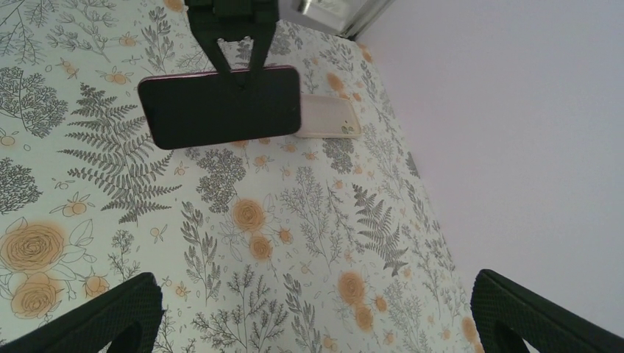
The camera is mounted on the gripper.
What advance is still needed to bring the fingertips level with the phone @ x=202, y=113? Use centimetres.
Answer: roughly 22.0 centimetres
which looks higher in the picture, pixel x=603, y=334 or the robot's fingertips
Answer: the robot's fingertips
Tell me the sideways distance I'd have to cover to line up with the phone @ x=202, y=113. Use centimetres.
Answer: left by 11.2 centimetres
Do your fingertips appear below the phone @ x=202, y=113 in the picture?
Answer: yes
